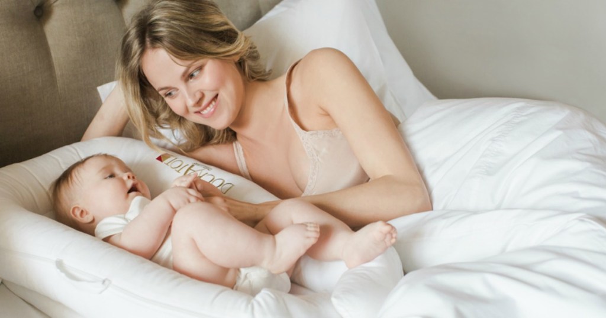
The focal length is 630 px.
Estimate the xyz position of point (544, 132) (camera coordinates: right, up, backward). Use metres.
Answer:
(0.52, 0.06, -1.35)

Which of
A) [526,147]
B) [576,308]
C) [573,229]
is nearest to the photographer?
[576,308]

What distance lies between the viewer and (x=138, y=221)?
4.06ft

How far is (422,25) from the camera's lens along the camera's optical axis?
2.73 meters

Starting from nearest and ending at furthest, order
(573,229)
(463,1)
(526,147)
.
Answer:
(573,229) → (526,147) → (463,1)

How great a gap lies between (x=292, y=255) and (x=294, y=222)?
0.13m

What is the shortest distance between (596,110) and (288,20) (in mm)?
1214

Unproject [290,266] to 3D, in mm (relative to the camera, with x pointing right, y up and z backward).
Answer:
(-22, -198, -1154)

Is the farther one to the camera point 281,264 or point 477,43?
point 477,43

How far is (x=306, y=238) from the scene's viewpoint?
1126 mm

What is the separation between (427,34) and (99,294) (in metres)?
2.01

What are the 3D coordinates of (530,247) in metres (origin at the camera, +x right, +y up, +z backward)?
(0.37, -0.15, -1.03)

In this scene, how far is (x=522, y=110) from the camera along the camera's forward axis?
57.2 inches

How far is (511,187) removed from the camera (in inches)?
51.0

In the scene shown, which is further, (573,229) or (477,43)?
(477,43)

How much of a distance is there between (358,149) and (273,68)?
0.65m

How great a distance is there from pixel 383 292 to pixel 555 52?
1.70 m

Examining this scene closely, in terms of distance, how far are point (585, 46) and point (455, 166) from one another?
1.20 m

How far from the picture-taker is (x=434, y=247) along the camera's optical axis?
4.01 feet

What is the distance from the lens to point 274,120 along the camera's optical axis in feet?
5.50

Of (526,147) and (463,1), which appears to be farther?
(463,1)

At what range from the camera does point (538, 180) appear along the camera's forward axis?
1251mm

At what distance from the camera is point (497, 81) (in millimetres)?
2570
